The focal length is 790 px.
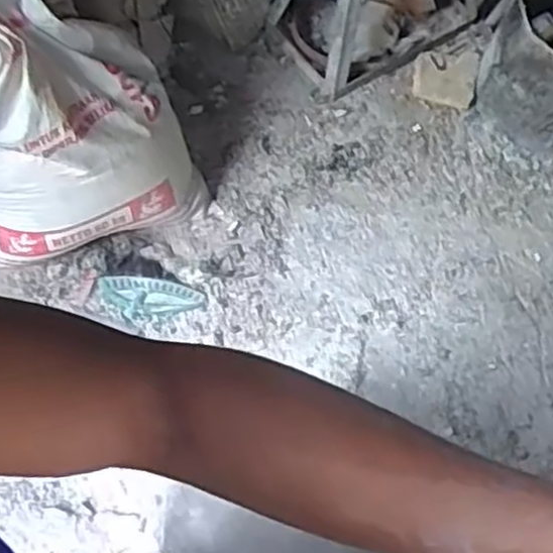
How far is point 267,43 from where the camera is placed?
1856 mm

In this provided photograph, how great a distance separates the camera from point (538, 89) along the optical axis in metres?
1.67

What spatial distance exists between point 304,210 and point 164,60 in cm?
45.1

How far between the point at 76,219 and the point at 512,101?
0.98 metres

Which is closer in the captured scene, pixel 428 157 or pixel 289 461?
pixel 289 461

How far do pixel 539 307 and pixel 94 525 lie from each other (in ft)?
3.21

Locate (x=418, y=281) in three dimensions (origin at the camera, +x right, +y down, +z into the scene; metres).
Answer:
(0.298, 0.009, 1.668)

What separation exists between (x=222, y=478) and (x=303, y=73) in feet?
5.11

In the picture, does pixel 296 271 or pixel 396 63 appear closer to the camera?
pixel 296 271

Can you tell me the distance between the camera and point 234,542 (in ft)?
3.19

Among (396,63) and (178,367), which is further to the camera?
(396,63)

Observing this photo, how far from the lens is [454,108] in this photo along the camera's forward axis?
1871 millimetres

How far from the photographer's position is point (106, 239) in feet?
5.31

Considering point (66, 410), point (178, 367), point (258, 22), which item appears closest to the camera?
point (66, 410)

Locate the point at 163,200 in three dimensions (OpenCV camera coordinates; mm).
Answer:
(-220, -149, 1542)

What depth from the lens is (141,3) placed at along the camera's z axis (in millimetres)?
1572

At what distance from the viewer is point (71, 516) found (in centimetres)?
137.1

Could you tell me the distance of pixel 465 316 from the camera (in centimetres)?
164.4

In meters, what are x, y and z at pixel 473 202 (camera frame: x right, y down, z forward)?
(0.442, -0.166, 1.771)

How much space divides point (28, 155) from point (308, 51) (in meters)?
0.76

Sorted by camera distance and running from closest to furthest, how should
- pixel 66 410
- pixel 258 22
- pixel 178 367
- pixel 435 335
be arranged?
pixel 66 410, pixel 178 367, pixel 435 335, pixel 258 22

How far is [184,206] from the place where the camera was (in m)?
1.61

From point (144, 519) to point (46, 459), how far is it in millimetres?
1075
